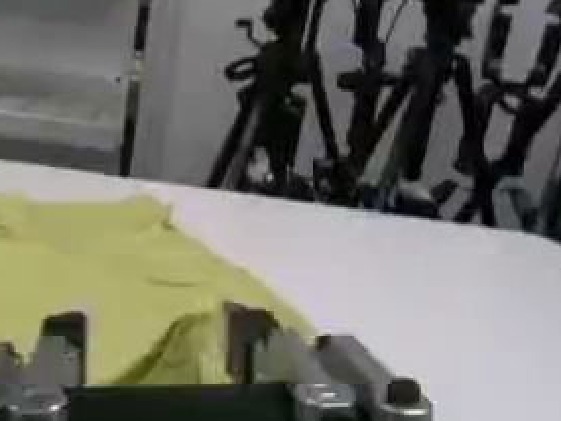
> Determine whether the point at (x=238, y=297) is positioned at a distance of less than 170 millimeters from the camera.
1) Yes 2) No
2)
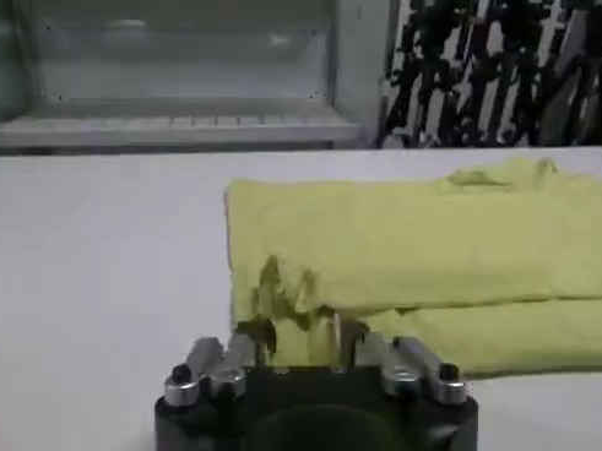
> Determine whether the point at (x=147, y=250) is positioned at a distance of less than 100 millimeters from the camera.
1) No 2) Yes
1)
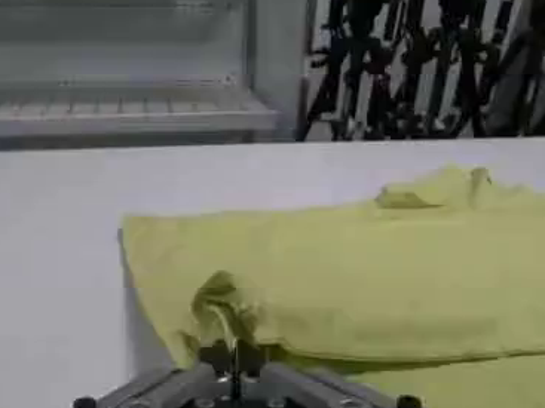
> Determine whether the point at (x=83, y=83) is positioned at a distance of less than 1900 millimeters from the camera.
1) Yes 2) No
1)
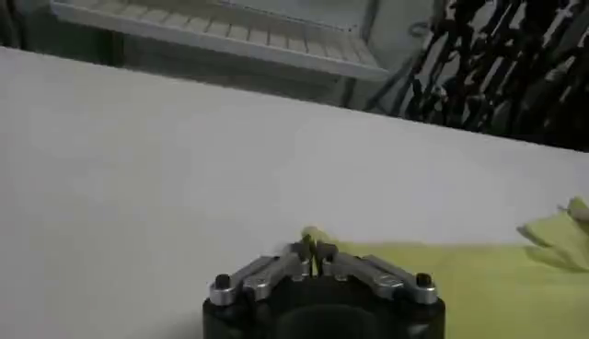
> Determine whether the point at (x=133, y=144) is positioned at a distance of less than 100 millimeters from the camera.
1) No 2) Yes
1)
